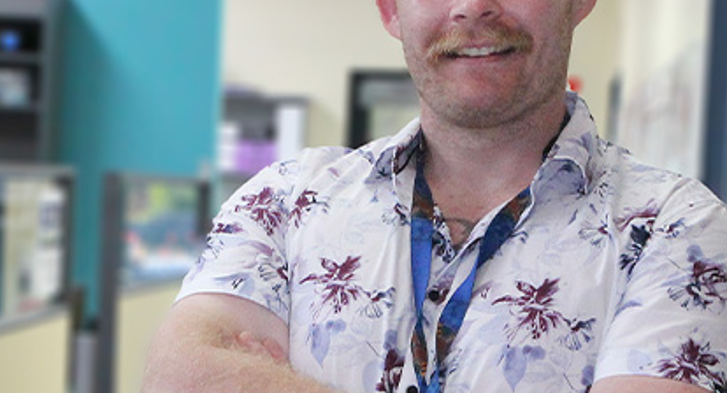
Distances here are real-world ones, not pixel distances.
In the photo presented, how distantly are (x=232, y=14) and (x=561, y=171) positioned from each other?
356 inches

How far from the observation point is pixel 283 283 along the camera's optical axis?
128cm

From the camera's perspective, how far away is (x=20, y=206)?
10.8 feet

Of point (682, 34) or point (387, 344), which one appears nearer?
point (387, 344)

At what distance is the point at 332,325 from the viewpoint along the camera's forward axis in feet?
4.04

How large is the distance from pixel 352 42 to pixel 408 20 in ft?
28.9

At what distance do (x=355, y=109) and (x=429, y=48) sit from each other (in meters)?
8.71

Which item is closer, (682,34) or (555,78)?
(555,78)

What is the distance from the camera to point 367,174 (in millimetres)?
1311

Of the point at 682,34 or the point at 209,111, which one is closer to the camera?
the point at 682,34

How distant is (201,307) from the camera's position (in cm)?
126

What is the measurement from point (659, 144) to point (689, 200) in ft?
14.6

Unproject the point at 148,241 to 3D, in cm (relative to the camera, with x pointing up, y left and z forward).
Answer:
(-14, 65, 413)

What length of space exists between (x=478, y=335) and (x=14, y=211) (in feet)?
7.46

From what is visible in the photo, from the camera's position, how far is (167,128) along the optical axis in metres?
6.30

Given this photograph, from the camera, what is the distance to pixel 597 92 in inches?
386

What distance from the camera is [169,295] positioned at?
413cm

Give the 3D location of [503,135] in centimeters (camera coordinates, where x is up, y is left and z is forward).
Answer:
(6, -13, 128)

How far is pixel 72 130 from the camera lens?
250 inches

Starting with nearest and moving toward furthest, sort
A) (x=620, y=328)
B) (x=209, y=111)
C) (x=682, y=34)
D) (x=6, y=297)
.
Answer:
(x=620, y=328) → (x=6, y=297) → (x=682, y=34) → (x=209, y=111)

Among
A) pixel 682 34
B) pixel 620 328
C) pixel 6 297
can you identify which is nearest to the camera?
pixel 620 328

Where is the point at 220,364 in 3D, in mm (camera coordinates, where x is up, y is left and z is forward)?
(-144, 123, 1169)

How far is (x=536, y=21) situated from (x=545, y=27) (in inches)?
0.4
